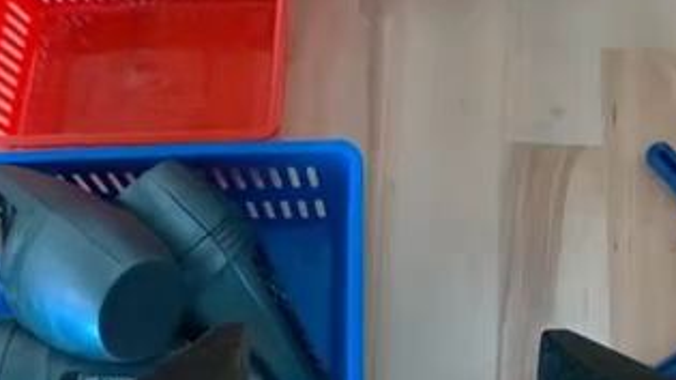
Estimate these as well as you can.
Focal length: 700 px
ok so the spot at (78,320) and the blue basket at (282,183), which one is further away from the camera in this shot the blue basket at (282,183)
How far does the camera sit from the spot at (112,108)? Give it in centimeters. 34.7 centimeters
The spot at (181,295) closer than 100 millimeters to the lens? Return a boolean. false
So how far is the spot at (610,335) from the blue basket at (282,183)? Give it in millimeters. 155 millimeters
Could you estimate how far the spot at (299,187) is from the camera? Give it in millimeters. 283 millimeters
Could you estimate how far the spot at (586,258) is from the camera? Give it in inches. 12.3 inches
